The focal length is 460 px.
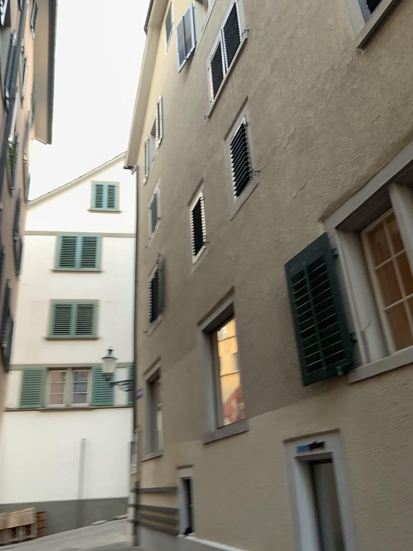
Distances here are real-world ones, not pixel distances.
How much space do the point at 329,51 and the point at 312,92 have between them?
0.42m

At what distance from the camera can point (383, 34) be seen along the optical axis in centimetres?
412

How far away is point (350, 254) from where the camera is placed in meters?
4.50

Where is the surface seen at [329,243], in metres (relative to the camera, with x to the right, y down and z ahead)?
(1.21, -0.31, 4.58)

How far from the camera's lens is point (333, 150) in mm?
4621

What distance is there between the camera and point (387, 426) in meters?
3.62

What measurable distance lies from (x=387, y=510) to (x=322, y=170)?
3130 millimetres

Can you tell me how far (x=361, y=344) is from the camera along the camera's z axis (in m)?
4.14

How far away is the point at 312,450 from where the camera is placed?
4.57 metres

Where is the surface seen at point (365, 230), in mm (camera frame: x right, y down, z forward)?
(1616, -446, 4715)

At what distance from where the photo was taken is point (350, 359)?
4121mm

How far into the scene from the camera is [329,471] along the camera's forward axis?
430cm

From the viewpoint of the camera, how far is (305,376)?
15.3 feet

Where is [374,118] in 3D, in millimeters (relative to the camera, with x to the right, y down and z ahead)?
(1485, -1384, 4109)
